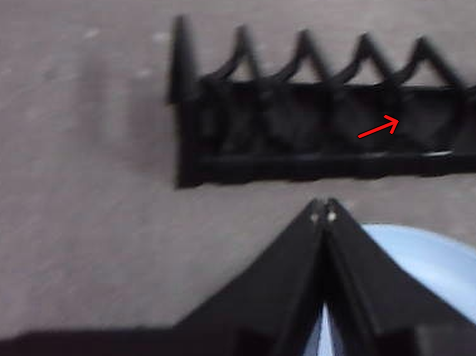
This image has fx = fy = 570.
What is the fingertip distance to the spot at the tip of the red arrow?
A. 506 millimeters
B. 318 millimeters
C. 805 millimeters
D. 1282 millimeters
B

